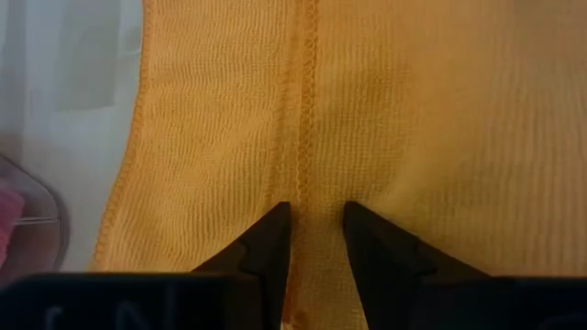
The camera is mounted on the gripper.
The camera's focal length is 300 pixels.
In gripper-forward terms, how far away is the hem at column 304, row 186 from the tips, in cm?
0.6 cm or so.
